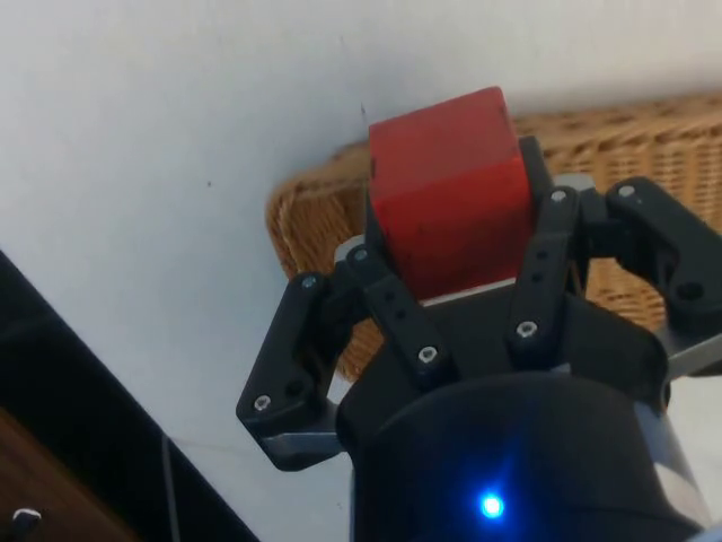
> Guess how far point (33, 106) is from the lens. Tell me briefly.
41.2 centimetres.
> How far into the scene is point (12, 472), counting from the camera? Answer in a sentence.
It's roughly 79.0 centimetres from the lens.
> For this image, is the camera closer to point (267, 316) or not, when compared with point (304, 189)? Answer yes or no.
no
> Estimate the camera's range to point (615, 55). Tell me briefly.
Depth: 35.7 centimetres.
